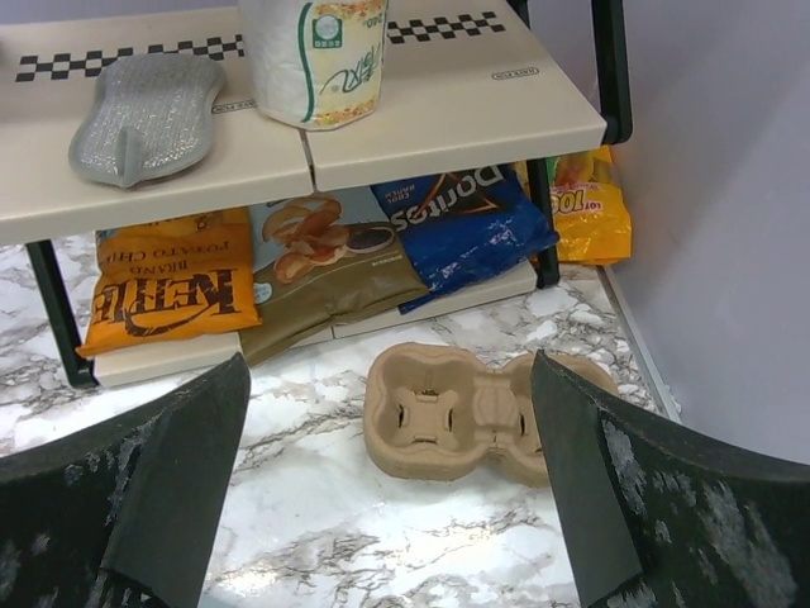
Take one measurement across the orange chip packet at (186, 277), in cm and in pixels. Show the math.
Physical size ≈ 14.9 cm
Endpoints: (94, 294), (250, 267)
Apparent size = √((250 − 94)² + (294 − 267)²) = 158 px
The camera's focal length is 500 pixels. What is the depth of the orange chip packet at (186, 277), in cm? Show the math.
Depth = focal length × physical size / apparent size = 500 × 14.9 / 158 = 47.2 cm
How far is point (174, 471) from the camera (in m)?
0.102
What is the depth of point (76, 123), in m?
0.361
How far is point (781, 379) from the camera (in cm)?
41.4
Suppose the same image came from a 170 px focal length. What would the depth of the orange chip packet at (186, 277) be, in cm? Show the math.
Depth = focal length × physical size / apparent size = 170 × 14.9 / 158 = 16.0 cm
